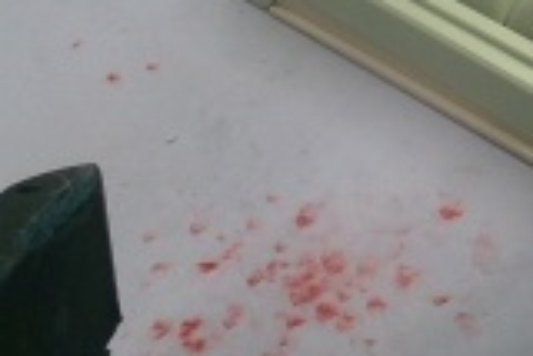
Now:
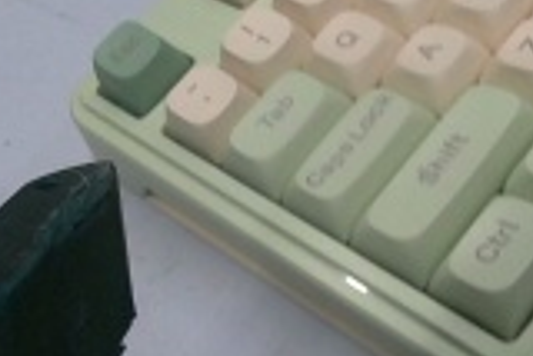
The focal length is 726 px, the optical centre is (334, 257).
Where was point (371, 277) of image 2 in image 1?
[528, 52]
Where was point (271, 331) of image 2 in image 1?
[396, 126]
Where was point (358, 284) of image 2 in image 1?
[513, 59]
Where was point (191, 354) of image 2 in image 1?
[313, 142]
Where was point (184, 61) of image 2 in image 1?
out of view
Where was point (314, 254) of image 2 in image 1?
[470, 31]
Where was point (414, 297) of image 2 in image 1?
out of view
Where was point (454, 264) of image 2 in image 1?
out of view
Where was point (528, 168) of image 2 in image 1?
out of view
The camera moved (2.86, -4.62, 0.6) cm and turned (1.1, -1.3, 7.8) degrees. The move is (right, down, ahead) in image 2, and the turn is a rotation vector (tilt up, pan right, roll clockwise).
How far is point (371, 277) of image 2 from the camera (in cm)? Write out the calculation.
In image 1: (528, 52)
Lens distortion: small
With the camera's turn undone = (528, 52) rotated by (-1.1, 1.3, -7.8) degrees = (516, 40)
Shift in y = 40 - 277 = -237 px
Pixels from centre = 40 - 257 = -217 px
Depth = (focal length * move down - pixels from centre * move ahead) / shift = (726 * (-4.62) - (-217) * 0.6) / (-237) = (-3354.12 - (-130.2)) / (-237) = -3223.92 / (-237) = 13.6 cm
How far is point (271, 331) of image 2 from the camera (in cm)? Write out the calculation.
In image 1: (396, 126)
Lens distortion: small
With the camera's turn undone = (396, 126) rotated by (-1.1, 1.3, -7.8) degrees = (395, 132)
Shift in y = 132 - 331 = -199 px
Pixels from centre = 132 - 257 = -125 px
Depth = (focal length * move down - pixels from centre * move ahead) / shift = (726 * (-4.62) - (-125) * 0.6) / (-199) = (-3354.12 - (-75)) / (-199) = -3279.12 / (-199) = 16.5 cm
